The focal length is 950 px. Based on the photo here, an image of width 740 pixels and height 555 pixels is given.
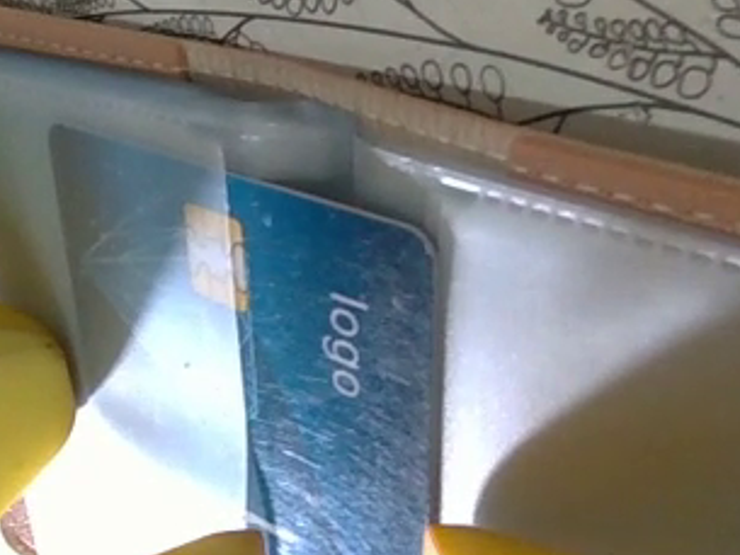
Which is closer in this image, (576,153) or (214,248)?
(576,153)

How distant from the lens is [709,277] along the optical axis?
2.94 inches

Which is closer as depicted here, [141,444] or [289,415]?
[289,415]

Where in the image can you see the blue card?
(328,359)

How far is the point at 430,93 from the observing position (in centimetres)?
8.8

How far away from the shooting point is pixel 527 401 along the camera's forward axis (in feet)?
0.29

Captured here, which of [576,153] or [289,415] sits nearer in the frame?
[576,153]

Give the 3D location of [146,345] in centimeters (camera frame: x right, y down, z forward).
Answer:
(-2.8, 0.9, 12.1)

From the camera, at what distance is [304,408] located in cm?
10.8

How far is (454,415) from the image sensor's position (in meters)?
0.10

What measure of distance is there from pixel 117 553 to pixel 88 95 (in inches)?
3.03

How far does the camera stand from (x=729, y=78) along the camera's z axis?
0.07 meters

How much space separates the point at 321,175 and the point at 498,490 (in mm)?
36

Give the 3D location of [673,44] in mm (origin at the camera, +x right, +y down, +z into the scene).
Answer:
(23, -18, 73)

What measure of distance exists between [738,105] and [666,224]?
0.035ft

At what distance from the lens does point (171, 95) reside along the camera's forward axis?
103mm

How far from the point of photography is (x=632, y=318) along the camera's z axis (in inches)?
3.15

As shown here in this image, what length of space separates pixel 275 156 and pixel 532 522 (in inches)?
1.75
